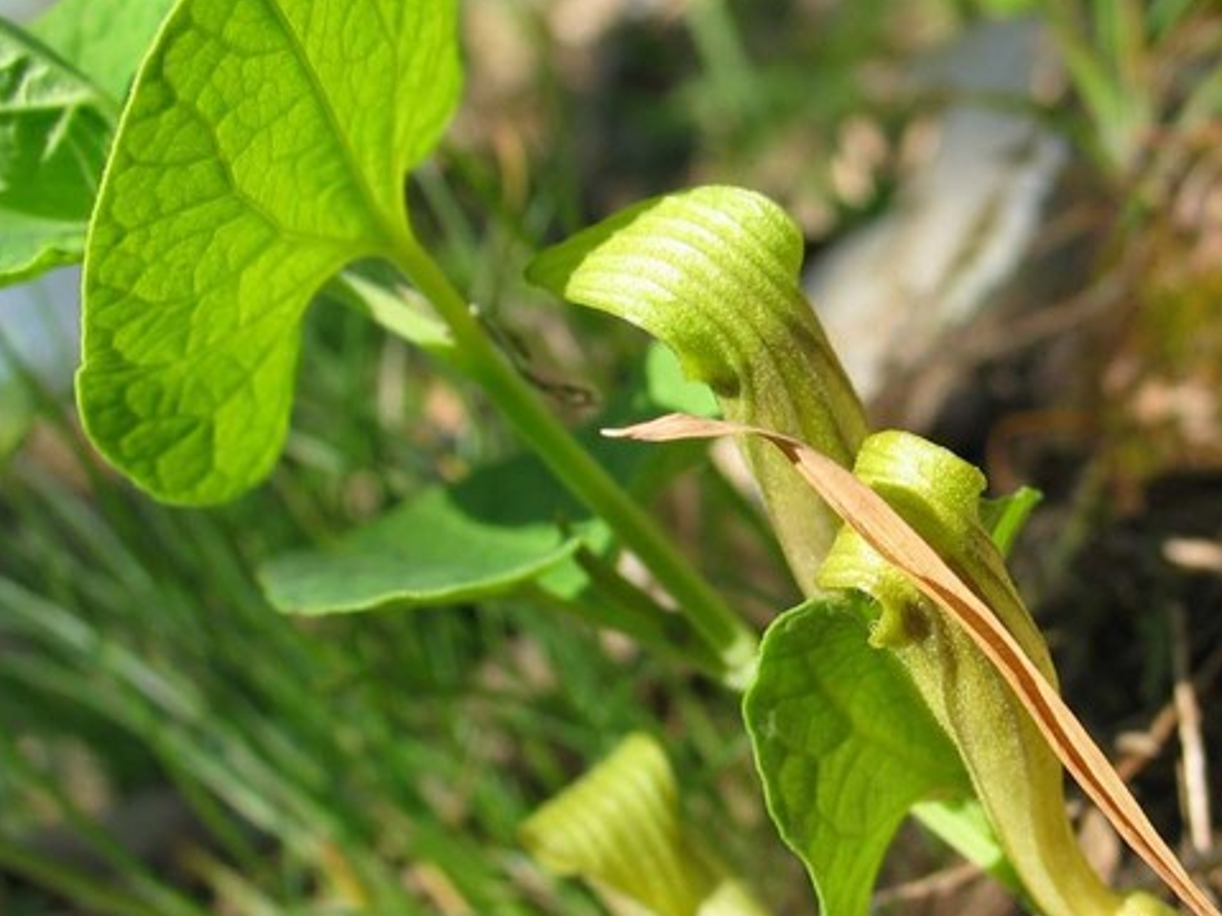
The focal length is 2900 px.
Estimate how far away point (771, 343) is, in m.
0.149
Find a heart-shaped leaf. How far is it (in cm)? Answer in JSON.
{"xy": [264, 162], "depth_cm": 15.1}
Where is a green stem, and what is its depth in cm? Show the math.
Location: (585, 470)
Endpoints: (396, 251), (748, 674)
Apparent size = √((748 − 396)² + (674 − 251)²) = 550 px
Physical size ≈ 3.2 cm
Distance from the camera = focal length × physical size / apparent size = 2900 × 3.2 / 550 = 16.9 cm
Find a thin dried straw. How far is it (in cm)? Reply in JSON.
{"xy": [1011, 669], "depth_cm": 14.7}
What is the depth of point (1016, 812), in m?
0.153
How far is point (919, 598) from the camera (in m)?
0.145
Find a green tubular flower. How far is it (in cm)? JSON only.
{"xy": [1003, 728], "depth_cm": 15.0}
